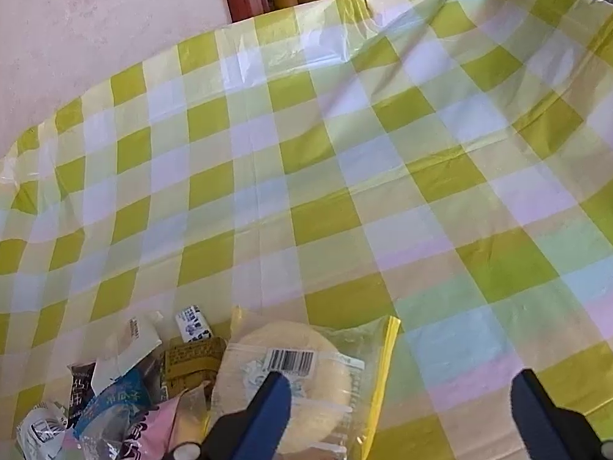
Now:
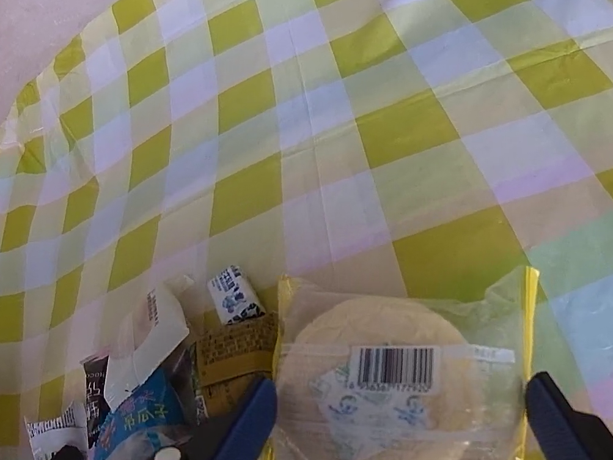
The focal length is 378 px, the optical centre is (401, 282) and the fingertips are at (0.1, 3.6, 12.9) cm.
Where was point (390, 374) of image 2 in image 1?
[287, 364]
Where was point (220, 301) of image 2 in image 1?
[183, 328]
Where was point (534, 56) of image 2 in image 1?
[427, 160]
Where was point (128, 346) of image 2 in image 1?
[113, 353]
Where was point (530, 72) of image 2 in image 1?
[422, 174]
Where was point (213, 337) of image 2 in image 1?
[177, 348]
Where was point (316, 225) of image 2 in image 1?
[254, 283]
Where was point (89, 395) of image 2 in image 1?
[74, 388]
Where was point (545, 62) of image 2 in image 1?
[435, 165]
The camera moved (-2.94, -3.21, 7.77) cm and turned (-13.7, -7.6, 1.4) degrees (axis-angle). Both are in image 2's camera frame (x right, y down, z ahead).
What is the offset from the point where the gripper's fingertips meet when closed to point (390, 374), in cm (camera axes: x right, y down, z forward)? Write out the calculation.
Same point in image 1: (287, 364)
Lens distortion: small
With the camera's turn undone = (287, 364) rotated by (13.7, 7.6, -1.4) degrees = (343, 273)
Shift in y = 273 - 374 = -101 px
Pixels from centre = 273 - 282 = -9 px
Depth = (focal length * move down - pixels from centre * move ahead) / shift = (378 * (-3.21) - (-9) * 7.77) / (-101) = (-1213.38 - (-69.93)) / (-101) = -1143.45 / (-101) = 11.3 cm
Right of the camera = (x - centre x) * depth / focal length = (390 - 401) * 11.3 / 378 = -0.3 cm
Down from the camera = (y - centre y) * depth / focal length = (374 - 282) * 11.3 / 378 = 2.8 cm
Offset = (right, down, depth) - fingertips = (-0.3, 2.8, 11.3) - (0.1, 3.6, 12.9) = (-0.4, -0.8, -1.6) cm
Between the fingers? maybe
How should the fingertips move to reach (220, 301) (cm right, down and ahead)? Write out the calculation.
Same point in image 1: (183, 328)
Lens distortion: too large to triangulate
Depth by eye: about 17.3 cm
Right of the camera: about -9.1 cm
Down from the camera: about 1.0 cm
Offset = (right, down, depth) - fingertips = (-9.1, 1.0, 17.3) - (0.1, 3.6, 12.9) = (-9.2, -2.6, 4.4) cm
Between the fingers? no
